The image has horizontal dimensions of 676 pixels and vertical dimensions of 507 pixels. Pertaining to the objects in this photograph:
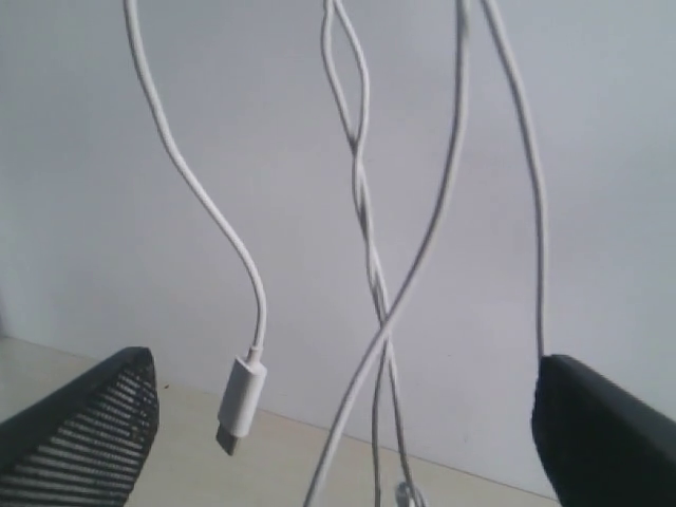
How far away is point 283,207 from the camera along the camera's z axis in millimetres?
609

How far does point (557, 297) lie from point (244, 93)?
38.7 centimetres

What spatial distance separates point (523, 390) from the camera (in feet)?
1.75

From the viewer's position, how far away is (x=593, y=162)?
0.43 m

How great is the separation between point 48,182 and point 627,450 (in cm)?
89.8

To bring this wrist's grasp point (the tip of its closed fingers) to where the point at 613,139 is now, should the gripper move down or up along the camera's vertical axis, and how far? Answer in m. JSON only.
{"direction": "up", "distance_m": 0.106}

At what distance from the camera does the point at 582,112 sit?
426 mm

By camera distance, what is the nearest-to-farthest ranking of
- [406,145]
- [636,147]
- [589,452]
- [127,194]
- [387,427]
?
[589,452]
[636,147]
[406,145]
[387,427]
[127,194]

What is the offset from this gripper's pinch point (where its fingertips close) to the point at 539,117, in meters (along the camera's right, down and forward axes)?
(0.172, -0.129, 0.323)

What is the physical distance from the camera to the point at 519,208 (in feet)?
1.56

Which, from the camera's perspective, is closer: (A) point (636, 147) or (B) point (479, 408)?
(A) point (636, 147)

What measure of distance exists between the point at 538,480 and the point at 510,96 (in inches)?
15.82

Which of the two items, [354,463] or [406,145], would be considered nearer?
[406,145]

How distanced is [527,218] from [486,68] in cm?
13.8

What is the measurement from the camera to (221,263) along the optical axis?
69.5 centimetres

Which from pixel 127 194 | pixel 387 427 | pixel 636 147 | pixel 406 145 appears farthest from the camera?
pixel 127 194

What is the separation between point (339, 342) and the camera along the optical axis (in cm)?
63.4

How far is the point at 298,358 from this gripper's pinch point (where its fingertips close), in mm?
573

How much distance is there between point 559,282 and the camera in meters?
0.48

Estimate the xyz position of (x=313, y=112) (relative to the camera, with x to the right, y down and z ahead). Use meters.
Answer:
(-0.025, -0.127, 0.547)

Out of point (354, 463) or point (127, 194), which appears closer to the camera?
point (354, 463)

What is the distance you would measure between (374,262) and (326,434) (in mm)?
237

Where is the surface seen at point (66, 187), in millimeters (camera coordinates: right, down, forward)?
(-414, -69, 804)

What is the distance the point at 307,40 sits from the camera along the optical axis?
0.52 metres

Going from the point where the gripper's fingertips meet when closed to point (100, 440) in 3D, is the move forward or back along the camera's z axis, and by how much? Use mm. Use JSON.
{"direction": "back", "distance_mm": 23}

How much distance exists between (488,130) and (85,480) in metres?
0.43

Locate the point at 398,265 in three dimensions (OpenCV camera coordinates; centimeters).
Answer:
(6.7, 3.5, 55.8)
